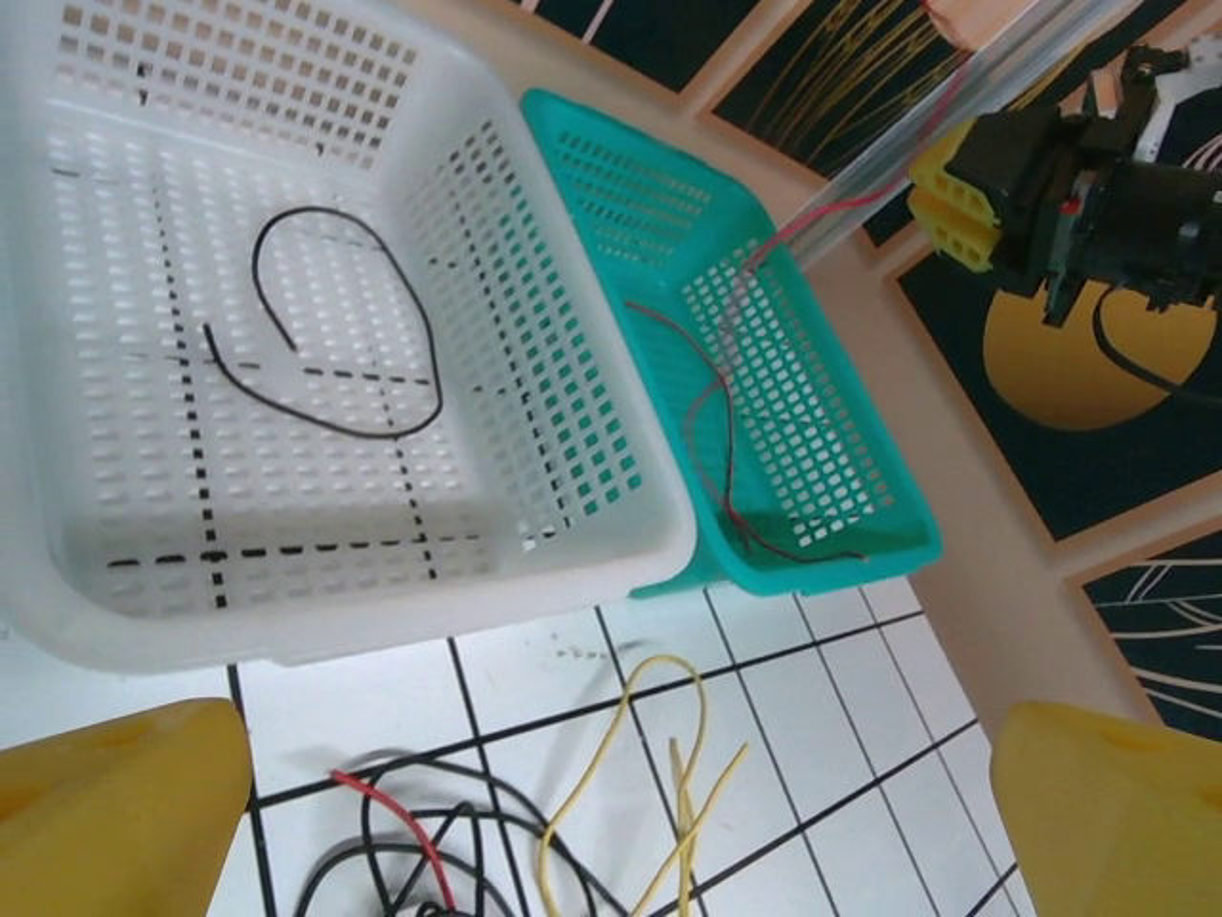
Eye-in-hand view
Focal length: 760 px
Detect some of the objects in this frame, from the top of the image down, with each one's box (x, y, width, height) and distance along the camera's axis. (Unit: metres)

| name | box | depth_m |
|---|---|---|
| white plastic basket | [0, 0, 695, 671] | 0.300 |
| teal plastic basket | [523, 90, 416, 504] | 0.578 |
| black wire | [361, 755, 267, 162] | 0.344 |

